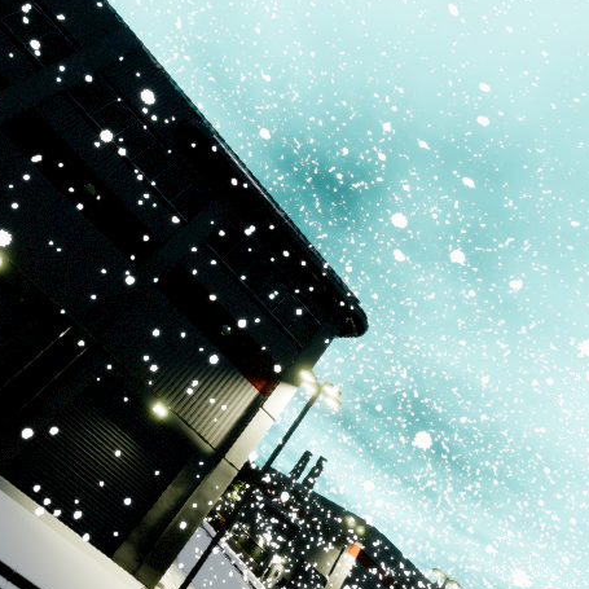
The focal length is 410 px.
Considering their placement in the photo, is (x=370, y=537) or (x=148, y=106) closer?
(x=148, y=106)

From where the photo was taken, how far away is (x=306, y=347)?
20.3 m

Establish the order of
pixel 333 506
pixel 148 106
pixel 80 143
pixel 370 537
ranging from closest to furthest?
pixel 80 143, pixel 148 106, pixel 370 537, pixel 333 506

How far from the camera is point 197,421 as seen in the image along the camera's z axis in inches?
690

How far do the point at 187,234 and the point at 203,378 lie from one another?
6.17 meters

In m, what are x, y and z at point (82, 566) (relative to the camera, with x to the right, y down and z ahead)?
(-6.31, 7.97, 12.88)

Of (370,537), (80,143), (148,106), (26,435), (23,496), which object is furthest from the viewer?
(370,537)

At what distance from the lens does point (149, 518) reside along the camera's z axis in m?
16.3

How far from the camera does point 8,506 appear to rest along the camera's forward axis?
12.4 meters

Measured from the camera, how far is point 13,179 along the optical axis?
1479 centimetres

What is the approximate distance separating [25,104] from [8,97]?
1.79 ft

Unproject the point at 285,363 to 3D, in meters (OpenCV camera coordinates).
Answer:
(-0.46, 3.15, 19.86)

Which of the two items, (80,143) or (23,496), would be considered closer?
(23,496)

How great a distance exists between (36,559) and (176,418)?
6.63 metres

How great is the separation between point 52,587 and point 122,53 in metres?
18.5

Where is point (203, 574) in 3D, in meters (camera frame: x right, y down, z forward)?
(-5.96, 18.07, 28.50)

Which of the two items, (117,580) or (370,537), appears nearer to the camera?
(117,580)

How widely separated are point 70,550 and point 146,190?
12.8 metres

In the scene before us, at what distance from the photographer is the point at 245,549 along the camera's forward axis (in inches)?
2181

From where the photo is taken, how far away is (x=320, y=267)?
19.7 m

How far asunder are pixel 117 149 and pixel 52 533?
13767 mm

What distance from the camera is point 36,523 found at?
12.9m

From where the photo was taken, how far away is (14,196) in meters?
14.8
